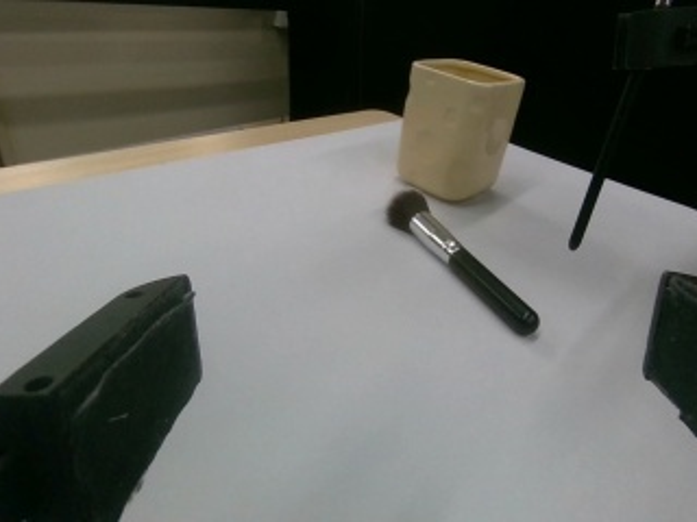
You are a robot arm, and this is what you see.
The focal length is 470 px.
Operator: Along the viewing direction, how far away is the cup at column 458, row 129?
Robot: 0.389m
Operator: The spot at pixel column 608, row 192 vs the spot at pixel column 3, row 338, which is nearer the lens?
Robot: the spot at pixel column 3, row 338
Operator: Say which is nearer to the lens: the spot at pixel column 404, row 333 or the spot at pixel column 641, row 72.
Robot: the spot at pixel column 641, row 72
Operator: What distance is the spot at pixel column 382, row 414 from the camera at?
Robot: 0.225m
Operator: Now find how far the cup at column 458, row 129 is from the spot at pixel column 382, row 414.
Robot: 0.257m
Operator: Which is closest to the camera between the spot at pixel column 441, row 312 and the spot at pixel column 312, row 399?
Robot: the spot at pixel column 312, row 399
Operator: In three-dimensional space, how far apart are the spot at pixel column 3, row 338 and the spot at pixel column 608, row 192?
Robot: 0.534m
